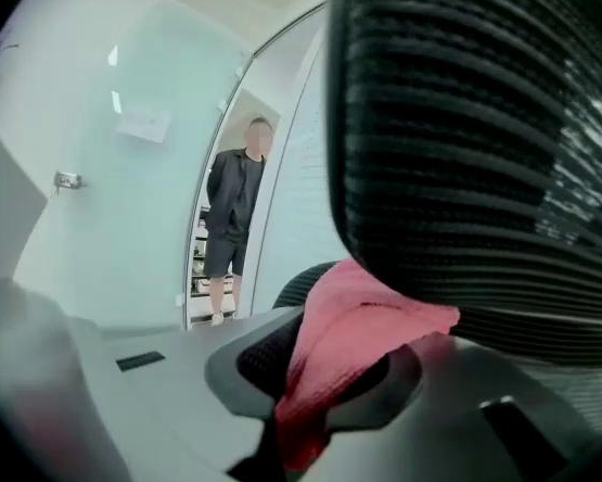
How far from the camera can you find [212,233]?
1.236 metres

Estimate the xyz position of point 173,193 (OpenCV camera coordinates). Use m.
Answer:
(-0.804, -0.276, 0.873)

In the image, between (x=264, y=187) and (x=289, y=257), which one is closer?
(x=289, y=257)

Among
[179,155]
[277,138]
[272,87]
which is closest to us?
[277,138]

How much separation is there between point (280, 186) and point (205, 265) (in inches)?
48.95

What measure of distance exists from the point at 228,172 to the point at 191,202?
34.9 centimetres

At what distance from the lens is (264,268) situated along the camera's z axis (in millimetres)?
345

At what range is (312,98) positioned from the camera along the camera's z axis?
0.306 m

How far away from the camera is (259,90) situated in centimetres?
121.8

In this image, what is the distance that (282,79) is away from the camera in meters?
1.312

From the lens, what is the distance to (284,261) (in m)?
0.309

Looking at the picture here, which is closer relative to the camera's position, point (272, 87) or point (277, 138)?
point (277, 138)

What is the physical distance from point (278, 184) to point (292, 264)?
0.173 metres

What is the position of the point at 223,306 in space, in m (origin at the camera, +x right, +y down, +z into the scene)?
(-0.736, 0.625, 1.465)

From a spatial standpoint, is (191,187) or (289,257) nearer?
(289,257)

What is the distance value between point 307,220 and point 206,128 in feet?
3.723

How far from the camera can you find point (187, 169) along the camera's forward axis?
89.3 centimetres

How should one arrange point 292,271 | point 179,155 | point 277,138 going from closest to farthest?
point 292,271, point 277,138, point 179,155

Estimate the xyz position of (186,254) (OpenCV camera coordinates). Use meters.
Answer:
(-0.788, 0.102, 1.022)

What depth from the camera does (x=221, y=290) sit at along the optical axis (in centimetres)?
133.9

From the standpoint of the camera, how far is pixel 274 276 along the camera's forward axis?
0.323 m

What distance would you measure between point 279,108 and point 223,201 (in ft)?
3.853

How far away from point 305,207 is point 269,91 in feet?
5.863
